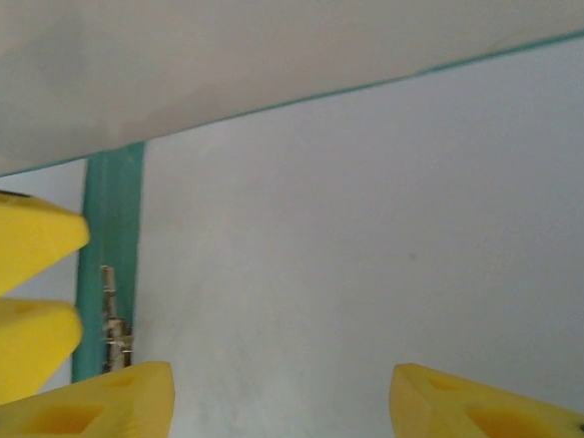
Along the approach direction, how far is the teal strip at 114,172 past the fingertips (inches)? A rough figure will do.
6in.
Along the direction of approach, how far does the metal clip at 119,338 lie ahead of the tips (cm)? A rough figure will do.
9cm.
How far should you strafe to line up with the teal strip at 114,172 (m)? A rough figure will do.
0.10m to the left.
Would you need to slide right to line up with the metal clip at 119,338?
No.
